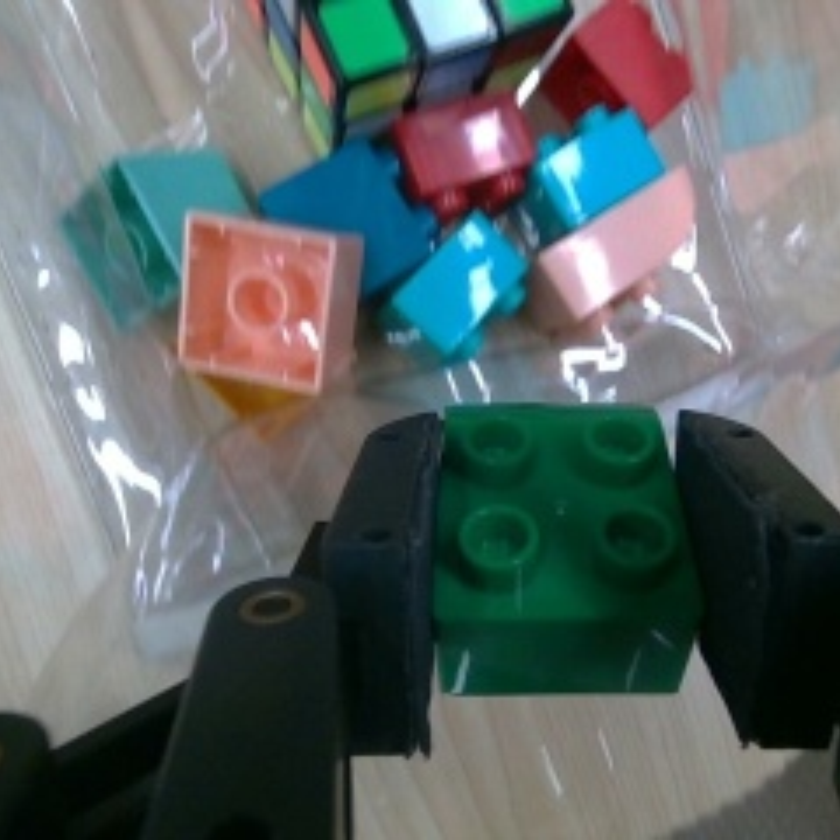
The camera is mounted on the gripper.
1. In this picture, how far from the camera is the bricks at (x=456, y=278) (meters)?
It's 0.181 meters away.
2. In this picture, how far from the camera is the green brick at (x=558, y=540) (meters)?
It's 0.091 meters away.
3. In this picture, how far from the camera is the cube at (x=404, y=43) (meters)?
It's 0.153 meters away.
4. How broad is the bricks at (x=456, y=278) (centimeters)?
2.0 centimeters, roughly.
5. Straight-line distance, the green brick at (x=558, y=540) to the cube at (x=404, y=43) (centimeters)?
Straight line: 11.3 centimeters.
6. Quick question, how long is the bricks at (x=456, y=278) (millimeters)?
32 millimeters, roughly.
